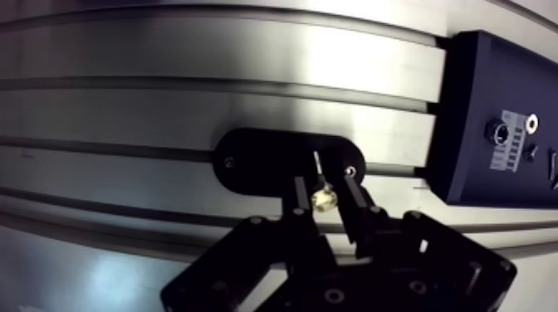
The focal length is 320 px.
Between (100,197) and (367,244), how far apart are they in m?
0.202

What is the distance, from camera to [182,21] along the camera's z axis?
19.2 cm

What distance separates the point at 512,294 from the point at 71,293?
18.32 inches

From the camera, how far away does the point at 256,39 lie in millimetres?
197

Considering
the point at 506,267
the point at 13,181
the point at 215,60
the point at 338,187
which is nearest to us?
the point at 506,267

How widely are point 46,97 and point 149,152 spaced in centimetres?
9.9

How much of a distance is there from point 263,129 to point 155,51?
91 mm

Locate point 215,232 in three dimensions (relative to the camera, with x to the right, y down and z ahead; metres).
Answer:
(-0.039, 0.056, 0.238)

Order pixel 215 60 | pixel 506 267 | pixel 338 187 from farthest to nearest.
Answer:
pixel 215 60 → pixel 338 187 → pixel 506 267

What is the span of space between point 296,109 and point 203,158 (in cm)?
7.3

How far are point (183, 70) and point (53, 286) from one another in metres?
0.244

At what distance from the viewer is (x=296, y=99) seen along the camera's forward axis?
20.9 cm

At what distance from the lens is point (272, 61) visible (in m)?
0.201

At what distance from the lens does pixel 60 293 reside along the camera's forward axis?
245 mm

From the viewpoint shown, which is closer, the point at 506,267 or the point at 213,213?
the point at 506,267

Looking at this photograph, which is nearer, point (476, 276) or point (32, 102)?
point (476, 276)

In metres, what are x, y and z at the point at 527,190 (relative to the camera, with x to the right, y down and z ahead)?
(0.245, 0.029, 0.224)

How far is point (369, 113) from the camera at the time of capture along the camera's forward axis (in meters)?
0.212

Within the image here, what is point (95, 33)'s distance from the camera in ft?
0.629

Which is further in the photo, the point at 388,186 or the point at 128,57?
the point at 388,186

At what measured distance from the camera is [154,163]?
220 mm

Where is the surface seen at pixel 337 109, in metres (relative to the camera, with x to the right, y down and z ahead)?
(0.048, -0.033, 0.211)

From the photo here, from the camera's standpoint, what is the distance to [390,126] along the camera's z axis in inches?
8.44
